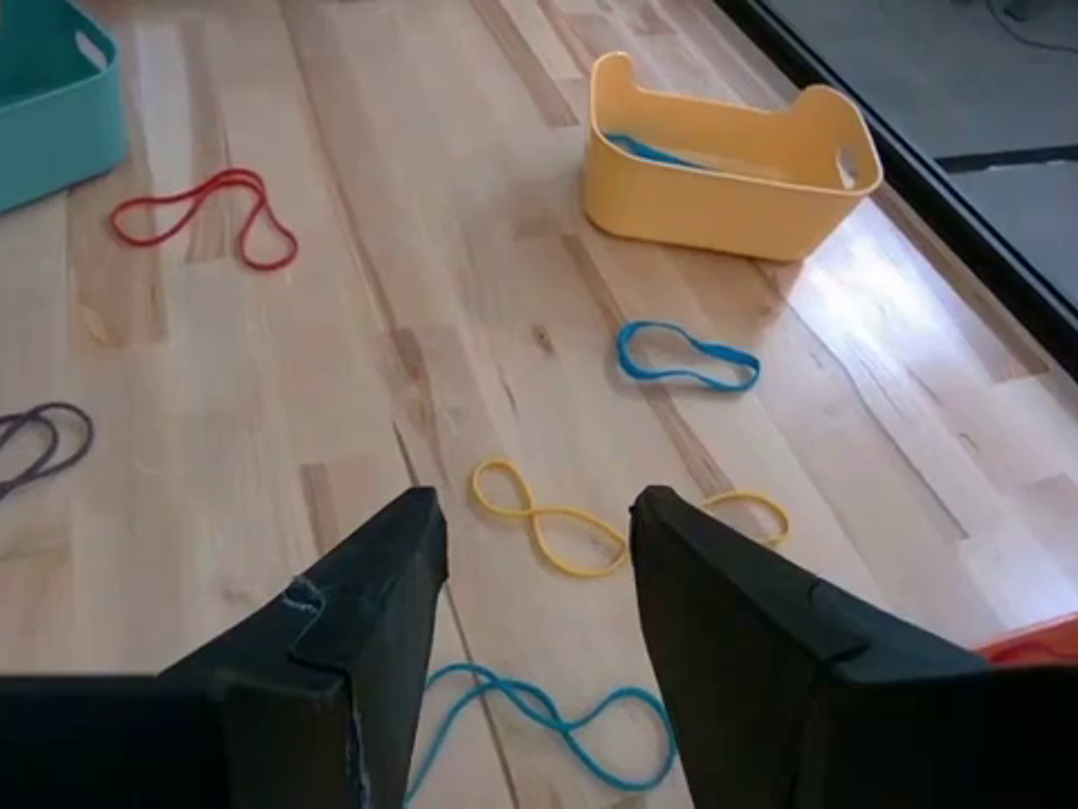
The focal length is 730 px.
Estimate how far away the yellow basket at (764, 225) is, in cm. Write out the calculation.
Actual size ~ 15.7 cm
Edge pixels: (588, 138), (874, 186)
Apparent size = sqrt((874 - 588)**2 + (186 - 138)**2) = 290 px
Distance = focal length * actual size / apparent size = 730 * 15.7 / 290 = 39.5 cm
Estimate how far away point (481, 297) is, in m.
0.374
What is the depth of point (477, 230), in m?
0.404
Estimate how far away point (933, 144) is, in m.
2.164
